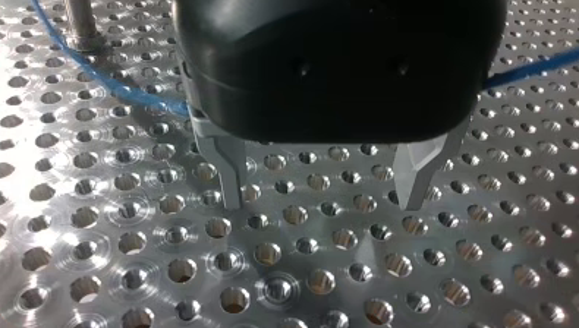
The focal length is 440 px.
Tell me the distance between the post at (x=78, y=15) and the tabletop at (x=268, y=286). Use centimetres. Roughly is fine. Leave out the unit. 16
nearer the camera? the post at (x=78, y=15) or the tabletop at (x=268, y=286) tabletop
I'd like the distance from the camera to the point at (x=556, y=132). Use centimetres. Roughly is fine. Leave out the unit. 22
Is the point at (x=562, y=71) or the point at (x=62, y=47) the nearer one? point at (x=62, y=47)
I'd like the distance from the camera to the point at (x=151, y=281). Use centimetres. Roughly is fine. Leave out the unit. 14
